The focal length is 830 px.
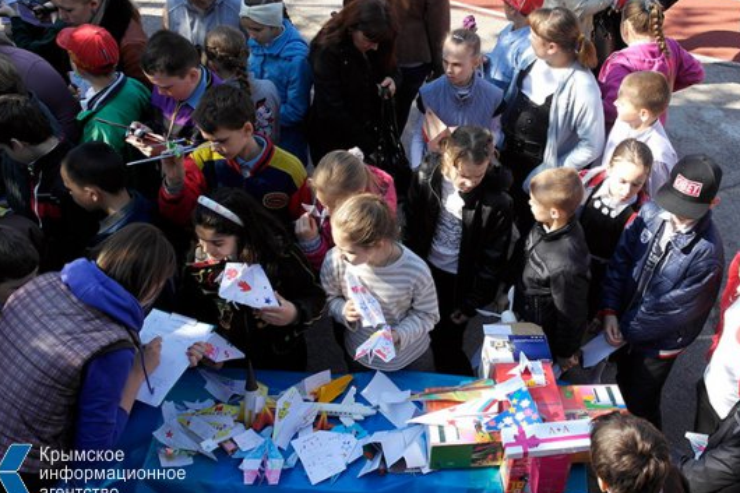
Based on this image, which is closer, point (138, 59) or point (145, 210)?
point (145, 210)

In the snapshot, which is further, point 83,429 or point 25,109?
point 25,109

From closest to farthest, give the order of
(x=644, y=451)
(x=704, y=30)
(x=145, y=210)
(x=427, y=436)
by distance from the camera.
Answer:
(x=644, y=451)
(x=427, y=436)
(x=145, y=210)
(x=704, y=30)

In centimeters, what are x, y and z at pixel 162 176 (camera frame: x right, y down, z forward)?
(-112, -38, 452)

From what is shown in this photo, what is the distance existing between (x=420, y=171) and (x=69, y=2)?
258 centimetres

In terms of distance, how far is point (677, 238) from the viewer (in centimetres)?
390

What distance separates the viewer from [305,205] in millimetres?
4381

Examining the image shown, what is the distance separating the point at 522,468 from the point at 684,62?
3417 mm

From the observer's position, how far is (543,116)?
4.97 meters

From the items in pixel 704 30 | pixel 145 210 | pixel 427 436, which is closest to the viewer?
pixel 427 436

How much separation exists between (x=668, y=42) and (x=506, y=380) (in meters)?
3.00

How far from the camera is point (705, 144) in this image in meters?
7.18

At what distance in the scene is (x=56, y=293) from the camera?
3147mm

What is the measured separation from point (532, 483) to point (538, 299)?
1.00m

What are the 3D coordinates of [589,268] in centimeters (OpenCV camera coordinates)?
(113, 12, 419)

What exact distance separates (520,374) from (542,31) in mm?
2160

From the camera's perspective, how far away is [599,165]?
503 cm

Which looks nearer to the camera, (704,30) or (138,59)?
(138,59)

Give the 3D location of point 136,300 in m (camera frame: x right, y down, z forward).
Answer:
(-0.89, 0.21, 3.22)

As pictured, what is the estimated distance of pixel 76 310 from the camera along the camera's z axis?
10.2 feet

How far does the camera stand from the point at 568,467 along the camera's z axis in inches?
136

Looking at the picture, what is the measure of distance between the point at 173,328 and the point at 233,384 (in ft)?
1.37

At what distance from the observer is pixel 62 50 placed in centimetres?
563
